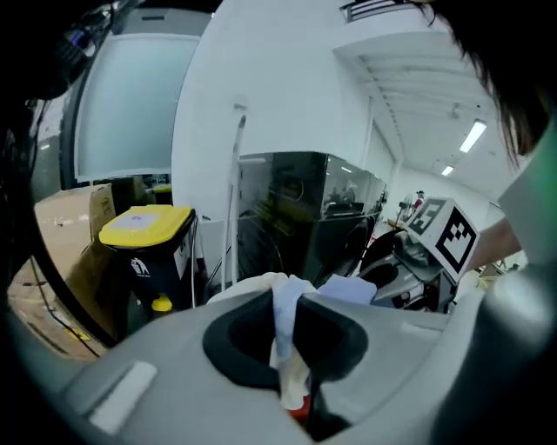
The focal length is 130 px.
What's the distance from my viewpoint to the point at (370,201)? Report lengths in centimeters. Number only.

38.1

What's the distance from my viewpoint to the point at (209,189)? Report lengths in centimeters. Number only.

74.6

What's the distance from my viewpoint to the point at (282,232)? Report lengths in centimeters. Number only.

35.7

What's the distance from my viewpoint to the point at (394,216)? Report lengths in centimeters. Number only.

381.3

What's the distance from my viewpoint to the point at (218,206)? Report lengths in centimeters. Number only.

82.0

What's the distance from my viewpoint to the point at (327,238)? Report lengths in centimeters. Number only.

31.2

